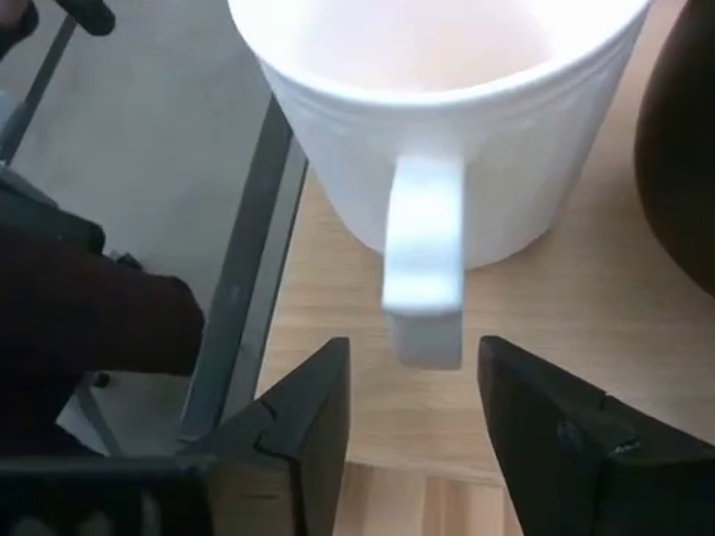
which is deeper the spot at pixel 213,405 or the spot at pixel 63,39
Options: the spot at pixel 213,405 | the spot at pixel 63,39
the spot at pixel 63,39
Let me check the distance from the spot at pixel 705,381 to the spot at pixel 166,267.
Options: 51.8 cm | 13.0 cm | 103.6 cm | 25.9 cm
103.6 cm
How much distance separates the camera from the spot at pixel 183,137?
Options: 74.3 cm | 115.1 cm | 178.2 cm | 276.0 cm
115.1 cm
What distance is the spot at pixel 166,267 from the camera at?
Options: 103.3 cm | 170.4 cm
103.3 cm
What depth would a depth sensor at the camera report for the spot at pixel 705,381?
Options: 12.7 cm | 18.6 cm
12.7 cm
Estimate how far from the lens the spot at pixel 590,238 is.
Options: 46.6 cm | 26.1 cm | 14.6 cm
14.6 cm
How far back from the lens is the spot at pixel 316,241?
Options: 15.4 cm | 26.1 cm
15.4 cm
